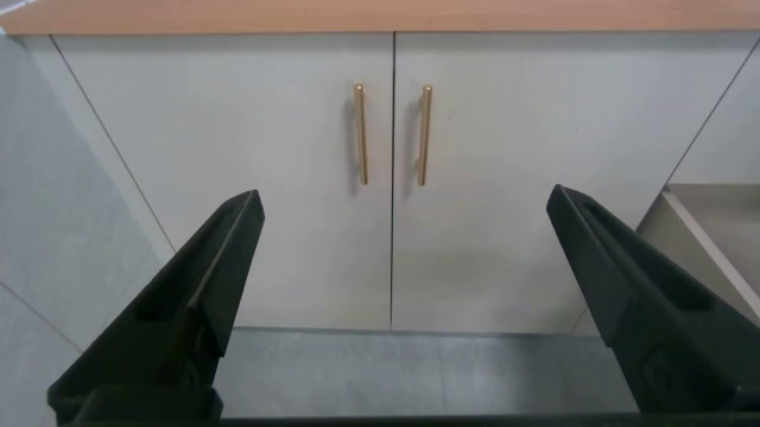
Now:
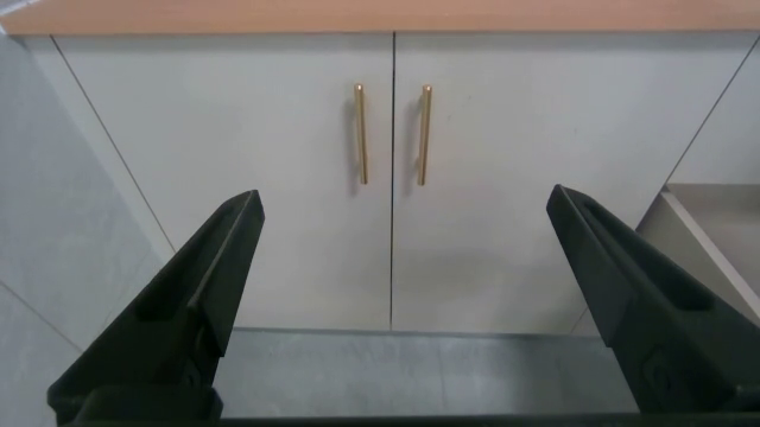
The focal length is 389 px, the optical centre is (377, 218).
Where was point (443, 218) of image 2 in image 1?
[443, 218]
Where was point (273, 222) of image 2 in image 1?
[274, 222]
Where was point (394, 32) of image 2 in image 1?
[395, 32]
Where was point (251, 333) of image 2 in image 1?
[251, 333]
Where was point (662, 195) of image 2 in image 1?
[662, 194]
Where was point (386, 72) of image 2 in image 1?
[386, 73]
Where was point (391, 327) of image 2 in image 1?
[391, 327]
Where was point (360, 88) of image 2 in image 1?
[360, 88]
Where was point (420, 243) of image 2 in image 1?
[421, 243]
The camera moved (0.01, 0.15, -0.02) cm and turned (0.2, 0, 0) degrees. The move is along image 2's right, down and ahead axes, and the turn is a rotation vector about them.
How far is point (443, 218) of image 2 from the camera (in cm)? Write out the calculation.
In image 1: (443, 218)
Lens distortion: small
Corrected for the turn = (443, 218) rotated by (-0.2, 0, 0) degrees = (443, 219)
Parallax in y = 219 - 218 = 1 px, too small to triangulate
Estimated depth ~ 61.6 cm
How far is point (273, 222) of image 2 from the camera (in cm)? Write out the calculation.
In image 1: (274, 222)
Lens distortion: small
Corrected for the turn = (274, 222) rotated by (-0.2, 0, 0) degrees = (274, 223)
Parallax in x = 274 - 273 = 1 px, too small to triangulate
Estimated depth ~ 62.3 cm
